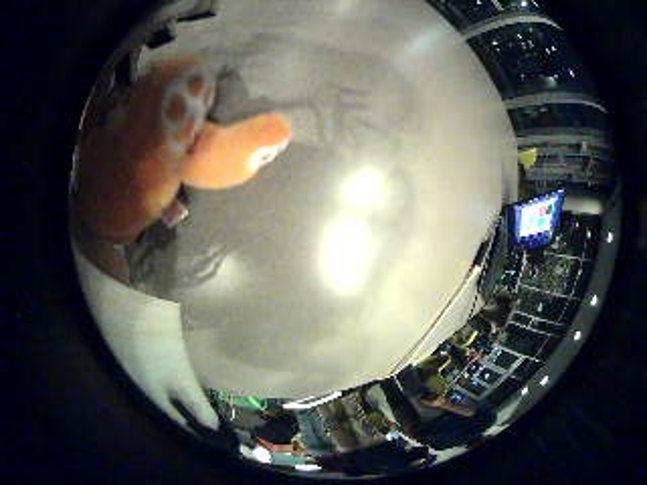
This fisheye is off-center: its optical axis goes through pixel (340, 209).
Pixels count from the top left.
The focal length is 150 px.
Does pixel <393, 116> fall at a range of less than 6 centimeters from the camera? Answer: Nope
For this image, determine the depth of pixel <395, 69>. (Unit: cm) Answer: Around 12.4 centimeters
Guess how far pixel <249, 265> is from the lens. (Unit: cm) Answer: Around 8.6 centimeters
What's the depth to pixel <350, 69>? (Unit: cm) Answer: Around 10.4 centimeters
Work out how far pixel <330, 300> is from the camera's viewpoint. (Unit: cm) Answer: Around 11.1 centimeters
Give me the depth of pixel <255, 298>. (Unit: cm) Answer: Around 8.8 centimeters
